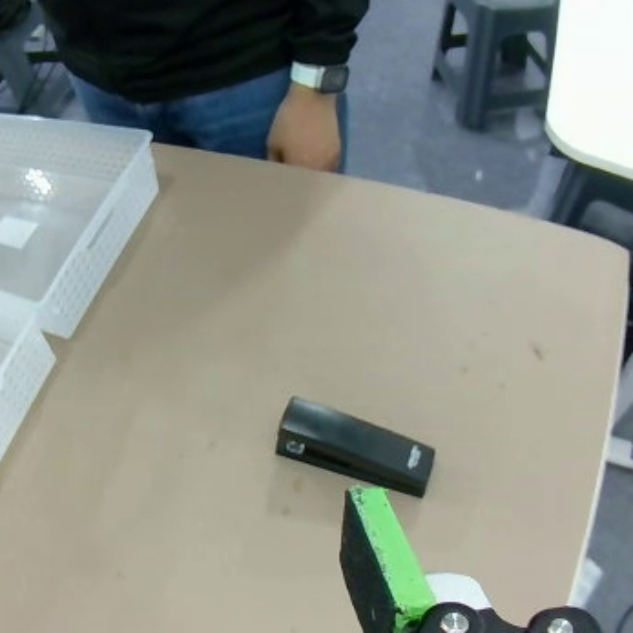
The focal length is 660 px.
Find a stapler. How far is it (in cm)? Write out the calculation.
Pixel: (356, 447)
Edges: (279, 423), (430, 471)
Span in the image = sqrt((430 - 279)^2 + (471 - 423)^2) = 158 px
Real span ≈ 11.3 cm
Distance = focal length * real span / span in the image = 660 * 11.3 / 158 = 47.2 cm
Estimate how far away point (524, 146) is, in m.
1.751
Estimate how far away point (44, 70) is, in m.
2.123
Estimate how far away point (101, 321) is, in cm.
60.4
